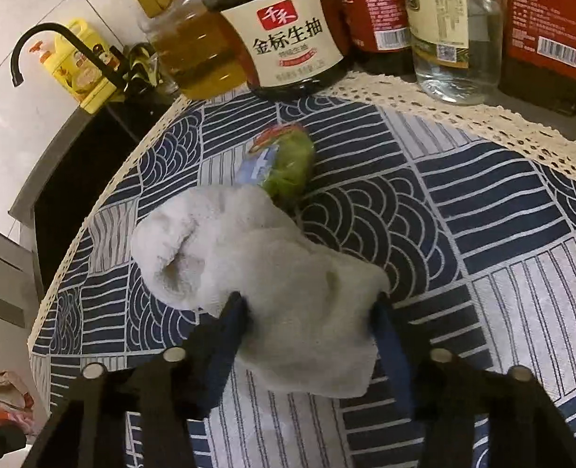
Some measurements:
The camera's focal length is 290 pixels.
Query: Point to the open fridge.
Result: This photo doesn't show any open fridge.
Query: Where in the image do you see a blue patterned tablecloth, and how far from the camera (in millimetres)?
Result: (497, 295), 104 mm
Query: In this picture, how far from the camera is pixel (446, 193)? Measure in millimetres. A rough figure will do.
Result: Around 136 mm.
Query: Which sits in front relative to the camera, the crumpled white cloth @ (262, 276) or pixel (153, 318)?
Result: The crumpled white cloth @ (262, 276).
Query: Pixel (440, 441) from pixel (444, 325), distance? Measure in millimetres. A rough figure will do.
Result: Around 75 mm.
